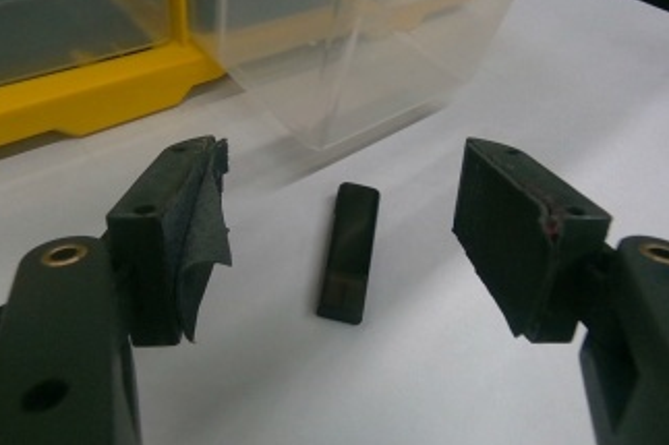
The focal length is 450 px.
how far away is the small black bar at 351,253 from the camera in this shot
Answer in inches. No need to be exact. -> Approximately 7 inches.
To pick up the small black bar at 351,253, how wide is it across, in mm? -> Close to 17 millimeters.
